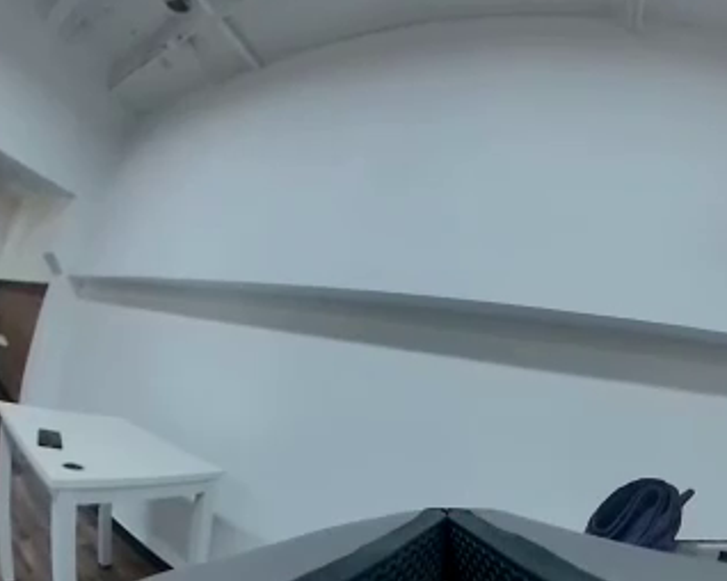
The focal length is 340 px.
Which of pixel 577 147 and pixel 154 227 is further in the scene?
pixel 154 227

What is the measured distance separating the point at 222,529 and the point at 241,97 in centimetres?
256.1

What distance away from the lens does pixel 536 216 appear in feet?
3.410

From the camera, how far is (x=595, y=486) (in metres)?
0.777

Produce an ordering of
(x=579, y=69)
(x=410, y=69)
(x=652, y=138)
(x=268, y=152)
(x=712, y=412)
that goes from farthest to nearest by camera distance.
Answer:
(x=268, y=152)
(x=410, y=69)
(x=579, y=69)
(x=652, y=138)
(x=712, y=412)

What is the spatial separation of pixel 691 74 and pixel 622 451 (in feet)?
5.295

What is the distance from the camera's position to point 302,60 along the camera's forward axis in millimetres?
2147

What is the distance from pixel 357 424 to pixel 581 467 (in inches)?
31.05

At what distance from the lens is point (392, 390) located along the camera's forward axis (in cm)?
119.9

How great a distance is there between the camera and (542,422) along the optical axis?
92.5 cm

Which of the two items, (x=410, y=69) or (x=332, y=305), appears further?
(x=410, y=69)

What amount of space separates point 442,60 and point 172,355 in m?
2.070

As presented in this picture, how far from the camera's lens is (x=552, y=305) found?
904mm

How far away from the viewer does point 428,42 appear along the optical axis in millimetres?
1683

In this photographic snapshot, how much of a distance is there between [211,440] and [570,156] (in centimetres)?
191.6

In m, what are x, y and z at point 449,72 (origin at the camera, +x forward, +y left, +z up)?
(1.509, -0.363, 1.058)

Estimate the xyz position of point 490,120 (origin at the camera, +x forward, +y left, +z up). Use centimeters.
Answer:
(128.3, -48.2, 70.7)

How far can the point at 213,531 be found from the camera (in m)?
1.331

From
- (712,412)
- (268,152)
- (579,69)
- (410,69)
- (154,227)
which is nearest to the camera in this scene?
(712,412)

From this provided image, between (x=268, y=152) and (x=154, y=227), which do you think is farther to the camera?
(x=154, y=227)

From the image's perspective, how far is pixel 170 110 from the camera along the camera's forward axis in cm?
289.9

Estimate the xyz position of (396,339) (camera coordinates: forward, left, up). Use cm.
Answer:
(126.6, -12.0, -18.1)

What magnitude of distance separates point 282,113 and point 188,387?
61.48 inches
